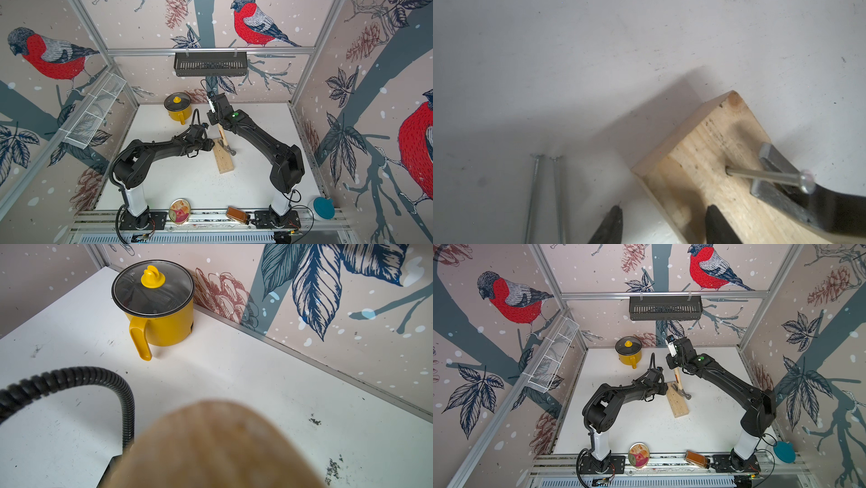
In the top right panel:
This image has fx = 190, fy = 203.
> If the gripper were to line up with the wooden block at <714, 154>, would it shift left or right? Tell me briefly.
Should be right.
> i need the depth for the wooden block at <714, 154>
Roughly is fine. Tell me briefly.
11 cm or so.
